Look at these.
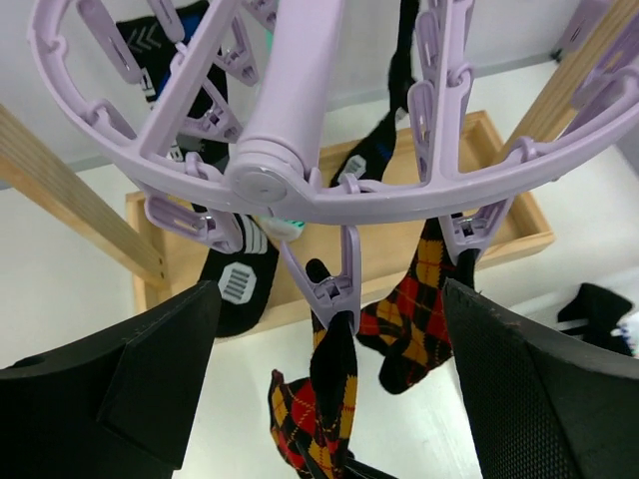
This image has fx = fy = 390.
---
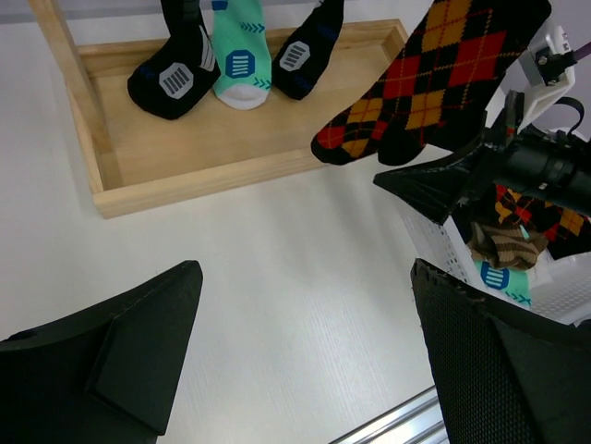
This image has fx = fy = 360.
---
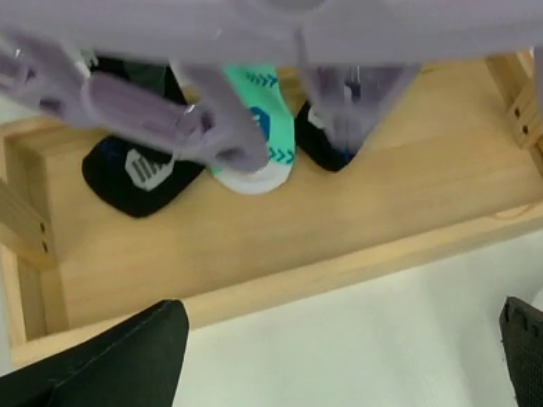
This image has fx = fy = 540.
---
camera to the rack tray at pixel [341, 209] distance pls 22.0 in
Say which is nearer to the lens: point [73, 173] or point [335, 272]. point [335, 272]
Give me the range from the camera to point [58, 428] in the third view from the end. 2.5 in
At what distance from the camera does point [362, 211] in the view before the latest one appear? 22.4 in
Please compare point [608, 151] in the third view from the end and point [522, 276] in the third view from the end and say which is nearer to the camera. point [522, 276] in the third view from the end
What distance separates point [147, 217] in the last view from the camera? 22.1 in
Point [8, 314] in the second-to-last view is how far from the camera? 16.0 in
